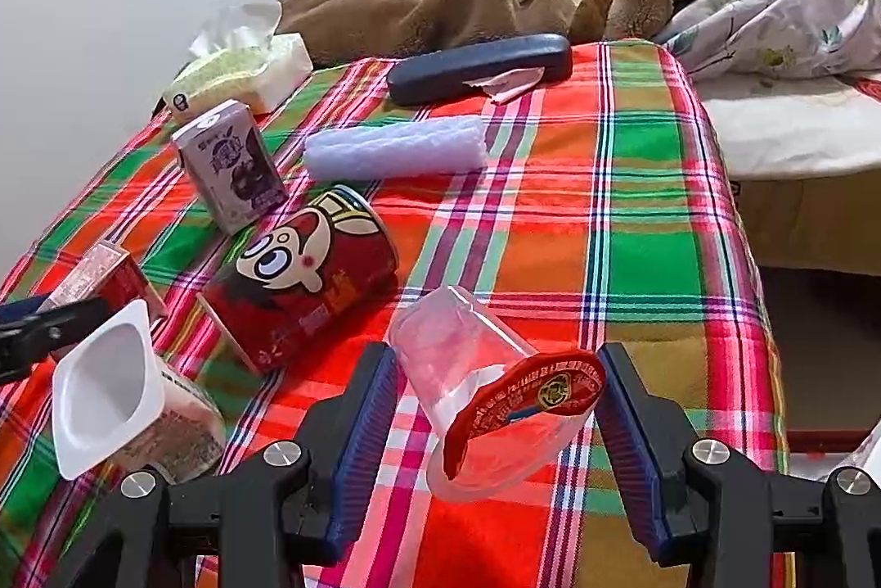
1. How far are the foam roll at (x=434, y=146) and the purple drink carton at (x=225, y=160) from each other? Answer in a sentence.
That's roughly 12.8 cm.
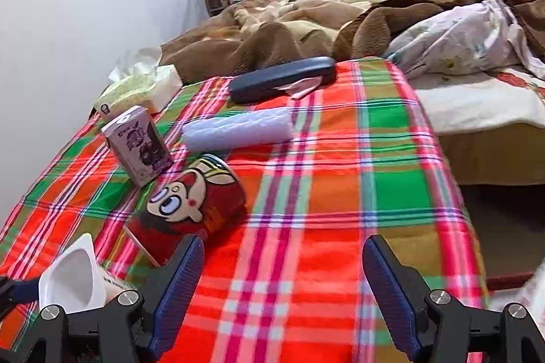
2. How far are the foam roll at (x=246, y=129) and the purple drink carton at (x=135, y=142) from each other? Answer in a sentence.
That's roughly 11.3 cm.
